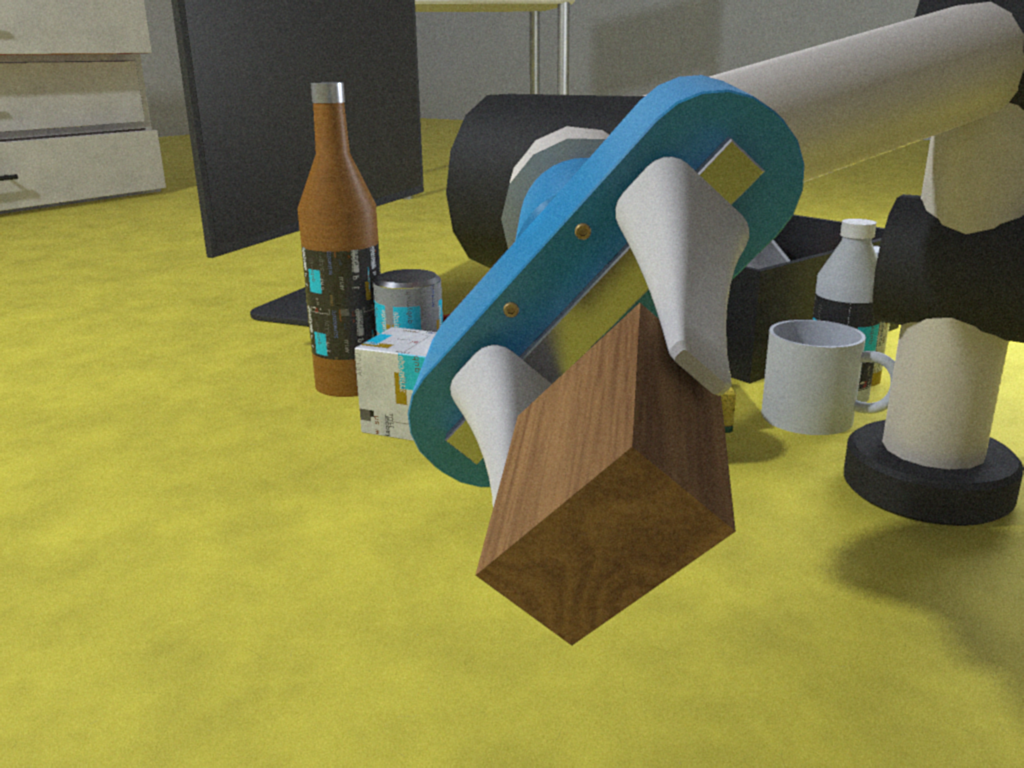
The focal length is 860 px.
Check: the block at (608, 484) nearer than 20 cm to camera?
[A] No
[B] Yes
B
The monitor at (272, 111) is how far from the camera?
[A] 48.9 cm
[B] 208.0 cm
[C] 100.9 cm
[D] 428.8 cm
C
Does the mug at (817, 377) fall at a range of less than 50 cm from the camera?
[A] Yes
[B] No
B
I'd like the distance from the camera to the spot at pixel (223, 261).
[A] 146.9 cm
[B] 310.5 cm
A
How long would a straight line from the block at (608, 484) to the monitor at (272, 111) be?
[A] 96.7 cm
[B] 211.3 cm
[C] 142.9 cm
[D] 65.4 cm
A
